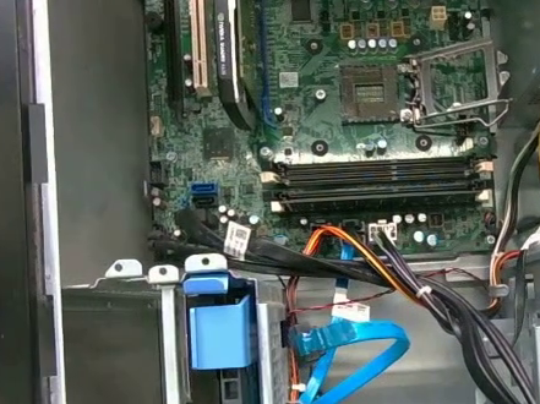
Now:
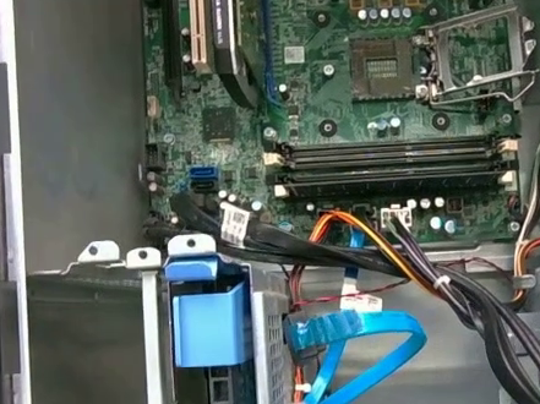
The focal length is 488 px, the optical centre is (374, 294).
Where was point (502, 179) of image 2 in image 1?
[479, 197]
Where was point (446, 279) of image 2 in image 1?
[427, 289]
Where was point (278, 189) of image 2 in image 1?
[274, 205]
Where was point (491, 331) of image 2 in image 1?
[467, 336]
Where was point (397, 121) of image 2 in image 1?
[383, 143]
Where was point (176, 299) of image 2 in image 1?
[193, 310]
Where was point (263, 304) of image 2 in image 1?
[267, 314]
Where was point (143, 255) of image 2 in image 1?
[163, 271]
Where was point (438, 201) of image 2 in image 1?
[421, 216]
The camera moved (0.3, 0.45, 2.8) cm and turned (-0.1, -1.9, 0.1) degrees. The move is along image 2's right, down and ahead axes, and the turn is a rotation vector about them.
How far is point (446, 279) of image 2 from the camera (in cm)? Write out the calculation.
Same point in image 1: (427, 289)
Lens distortion: small
Without the rotation = (427, 289) rotated by (0.1, 1.9, -0.1) degrees = (443, 288)
Disparity in y = 288 - 279 = 9 px, too small to triangulate
Depth by eye ≈ 26.2 cm
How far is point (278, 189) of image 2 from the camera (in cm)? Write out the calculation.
Same point in image 1: (274, 205)
Lens distortion: small
Without the rotation = (274, 205) rotated by (0.1, 1.9, -0.1) degrees = (291, 205)
Disparity in y = 205 - 189 = 16 px
Pixels from centre = 205 - 294 = -89 px
Depth = (focal length · move down - pixels from centre · move ahead) / disparity = (488 · 0.45 - (-89) · 2.8) / 16 = (219.6 - (-249.2)) / 16 = 468.8 / 16 = 29.3 cm
